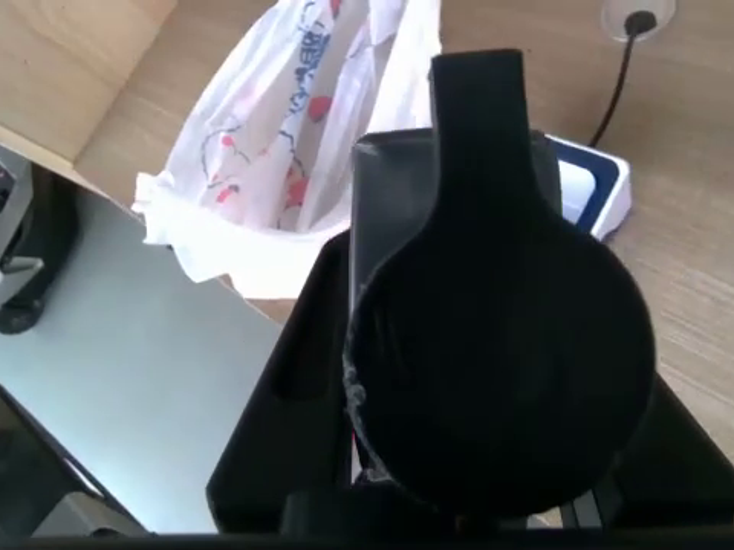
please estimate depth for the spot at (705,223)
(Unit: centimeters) 34.7 cm.
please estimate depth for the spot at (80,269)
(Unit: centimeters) 182.9 cm.
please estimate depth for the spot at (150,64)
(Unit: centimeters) 69.9 cm.
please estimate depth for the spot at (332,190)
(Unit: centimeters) 48.1 cm.
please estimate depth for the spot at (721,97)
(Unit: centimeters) 37.2 cm.
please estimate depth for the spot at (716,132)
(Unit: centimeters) 36.5 cm.
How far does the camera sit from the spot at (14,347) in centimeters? Around 182.8 cm.
